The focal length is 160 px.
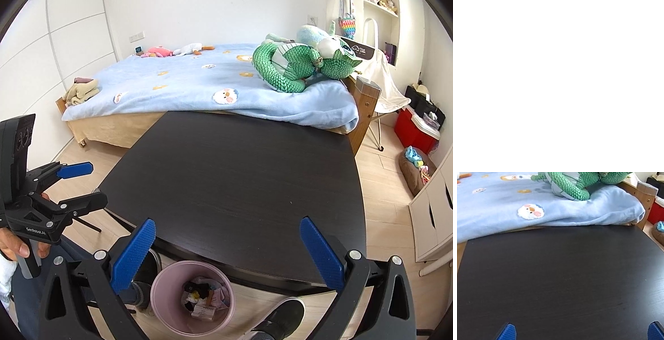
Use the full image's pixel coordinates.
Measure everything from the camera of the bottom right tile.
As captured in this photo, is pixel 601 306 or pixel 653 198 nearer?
pixel 601 306

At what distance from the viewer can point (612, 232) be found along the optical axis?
49.9 cm

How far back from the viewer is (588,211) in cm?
51.7

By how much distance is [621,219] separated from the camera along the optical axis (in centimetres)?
51.9

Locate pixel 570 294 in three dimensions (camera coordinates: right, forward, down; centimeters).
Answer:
(1.9, 29.9, 7.2)

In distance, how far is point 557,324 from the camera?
0.25 metres

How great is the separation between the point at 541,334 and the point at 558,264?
6.69 inches

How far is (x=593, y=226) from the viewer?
1.705ft

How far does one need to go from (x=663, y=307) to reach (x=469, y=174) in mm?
1584

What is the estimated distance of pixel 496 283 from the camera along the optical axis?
312mm

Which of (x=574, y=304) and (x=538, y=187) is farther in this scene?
(x=538, y=187)

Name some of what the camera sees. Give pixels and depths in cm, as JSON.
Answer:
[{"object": "dark bench", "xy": [575, 286], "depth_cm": 31.5}]

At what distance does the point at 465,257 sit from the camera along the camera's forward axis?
0.37m

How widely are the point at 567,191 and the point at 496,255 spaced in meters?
0.32

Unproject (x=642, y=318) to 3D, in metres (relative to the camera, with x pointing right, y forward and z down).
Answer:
(0.153, 0.257, 0.115)

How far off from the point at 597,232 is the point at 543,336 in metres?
0.36

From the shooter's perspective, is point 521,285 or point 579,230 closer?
point 521,285

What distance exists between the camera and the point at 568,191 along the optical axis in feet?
1.73
